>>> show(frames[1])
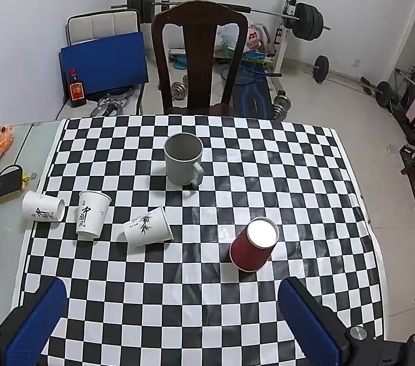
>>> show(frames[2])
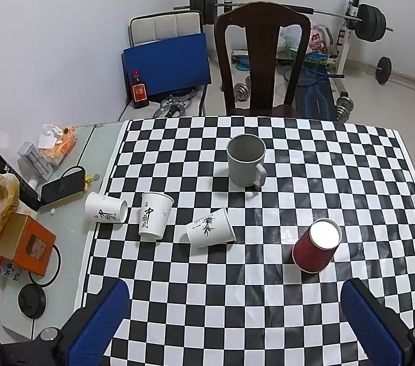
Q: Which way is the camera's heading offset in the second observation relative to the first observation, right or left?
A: Left.
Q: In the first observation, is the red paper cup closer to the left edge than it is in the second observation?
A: Yes.
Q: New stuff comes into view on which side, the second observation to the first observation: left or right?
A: Right.
